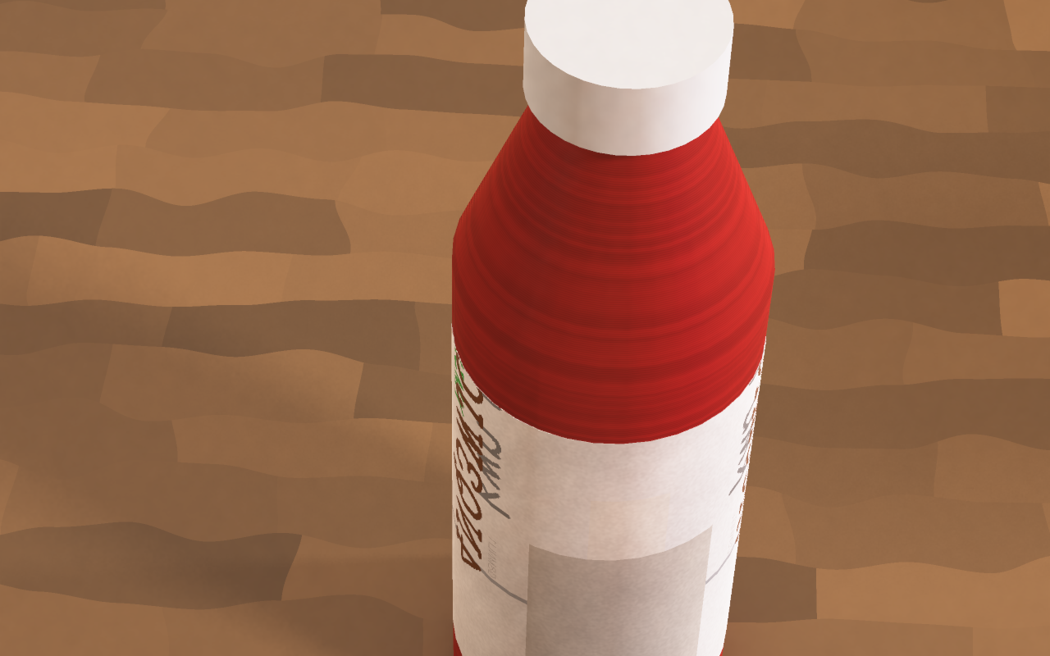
The image puts the spot at pixel 440,463 at a depth of 51.1 cm.
The camera's distance to the spot at pixel 510,366 comes out to 38.6 cm.
The bottle at 607,344 is at a depth of 37.7 cm.
The camera's distance to the spot at pixel 705,628 comes out to 44.4 cm.
